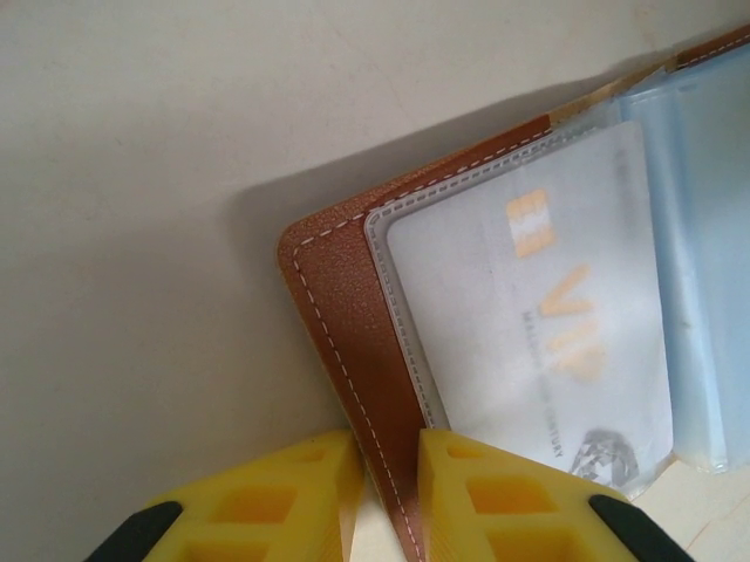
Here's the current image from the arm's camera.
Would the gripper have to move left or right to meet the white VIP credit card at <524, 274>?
Right
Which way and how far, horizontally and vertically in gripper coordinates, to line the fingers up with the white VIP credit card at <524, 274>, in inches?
Right 1.1 in, up 1.3 in
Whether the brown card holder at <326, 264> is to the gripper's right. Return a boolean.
False
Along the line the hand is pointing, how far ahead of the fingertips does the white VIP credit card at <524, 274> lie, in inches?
~0.6 in
